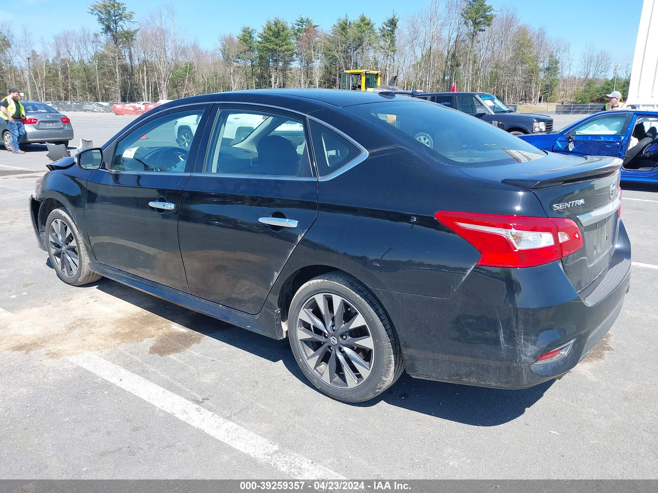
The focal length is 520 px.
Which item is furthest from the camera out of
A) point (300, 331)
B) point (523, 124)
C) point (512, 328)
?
point (523, 124)

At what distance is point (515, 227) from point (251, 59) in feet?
268

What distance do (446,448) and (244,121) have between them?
2331 mm

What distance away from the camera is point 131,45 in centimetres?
7450

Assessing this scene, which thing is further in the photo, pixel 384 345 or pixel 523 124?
pixel 523 124

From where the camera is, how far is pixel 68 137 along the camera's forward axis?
1730 cm

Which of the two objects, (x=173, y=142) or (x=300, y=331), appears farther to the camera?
(x=173, y=142)

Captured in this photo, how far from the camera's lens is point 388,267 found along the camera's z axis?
259cm

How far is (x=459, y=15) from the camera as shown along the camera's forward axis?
6344cm

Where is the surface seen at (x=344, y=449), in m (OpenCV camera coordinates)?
(0.08, 1.03, 2.64)

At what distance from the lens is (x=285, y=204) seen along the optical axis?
2.98 meters

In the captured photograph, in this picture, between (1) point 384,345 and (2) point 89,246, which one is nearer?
(1) point 384,345

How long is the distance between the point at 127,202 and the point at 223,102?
3.60ft

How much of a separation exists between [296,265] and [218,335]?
1.34 m

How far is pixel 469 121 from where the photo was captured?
365 centimetres

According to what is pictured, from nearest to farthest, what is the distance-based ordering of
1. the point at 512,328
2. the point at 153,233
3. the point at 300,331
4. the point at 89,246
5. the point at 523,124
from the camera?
1. the point at 512,328
2. the point at 300,331
3. the point at 153,233
4. the point at 89,246
5. the point at 523,124

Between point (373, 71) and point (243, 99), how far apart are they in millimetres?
38754

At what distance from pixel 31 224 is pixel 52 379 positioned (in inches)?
204

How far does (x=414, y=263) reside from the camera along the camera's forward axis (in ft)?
8.25

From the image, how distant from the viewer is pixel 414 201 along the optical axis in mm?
2557

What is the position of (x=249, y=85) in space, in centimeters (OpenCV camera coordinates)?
(-1208, -2468, 7931)

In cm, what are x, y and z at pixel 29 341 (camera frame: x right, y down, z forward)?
(-224, 71, 389)

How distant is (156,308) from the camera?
4.54 meters
